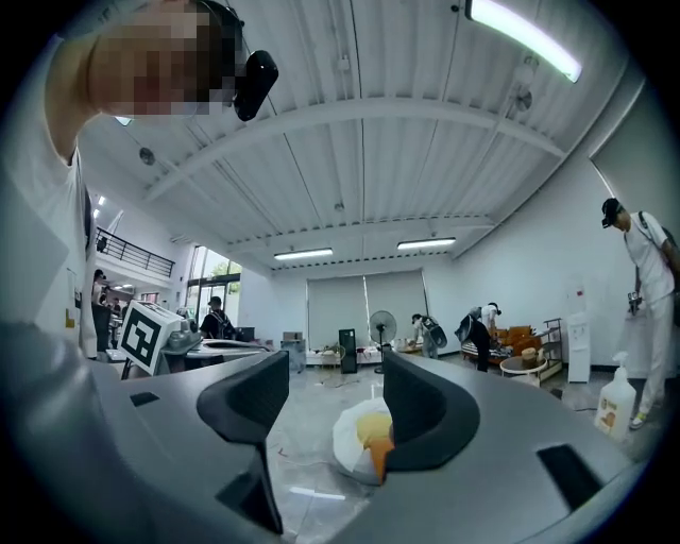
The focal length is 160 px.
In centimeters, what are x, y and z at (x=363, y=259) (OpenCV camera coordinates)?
(70.6, -34.7, 445.6)

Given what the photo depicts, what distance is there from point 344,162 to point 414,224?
167.6 cm

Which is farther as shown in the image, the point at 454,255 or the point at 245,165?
the point at 454,255

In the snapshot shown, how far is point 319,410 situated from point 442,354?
354.2 centimetres

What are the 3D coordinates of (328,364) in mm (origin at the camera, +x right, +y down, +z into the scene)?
(-251, 2349, 3717)

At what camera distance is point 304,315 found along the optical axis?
14.291ft

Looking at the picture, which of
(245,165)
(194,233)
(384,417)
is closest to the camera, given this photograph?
(384,417)

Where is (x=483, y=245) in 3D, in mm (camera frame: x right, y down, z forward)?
(3301, -596, 2888)

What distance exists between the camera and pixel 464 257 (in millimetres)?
3633

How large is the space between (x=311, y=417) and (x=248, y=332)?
9.935ft

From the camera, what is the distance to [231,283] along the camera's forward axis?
17.029ft

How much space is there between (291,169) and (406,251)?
3.376 m

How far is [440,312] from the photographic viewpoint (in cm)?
386.9

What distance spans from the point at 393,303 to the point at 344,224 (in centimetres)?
269.4

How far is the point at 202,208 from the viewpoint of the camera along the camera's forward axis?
189.4 cm

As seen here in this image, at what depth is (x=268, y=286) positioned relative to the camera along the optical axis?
4683 mm

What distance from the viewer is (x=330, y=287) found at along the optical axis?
4557mm

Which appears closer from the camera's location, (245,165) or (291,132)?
(291,132)

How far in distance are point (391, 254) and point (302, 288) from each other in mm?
2680

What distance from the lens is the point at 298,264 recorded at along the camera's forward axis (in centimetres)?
443.9

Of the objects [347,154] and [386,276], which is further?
[386,276]

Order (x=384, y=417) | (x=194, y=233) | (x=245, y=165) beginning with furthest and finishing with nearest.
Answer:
(x=194, y=233) → (x=245, y=165) → (x=384, y=417)

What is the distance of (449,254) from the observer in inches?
164.54
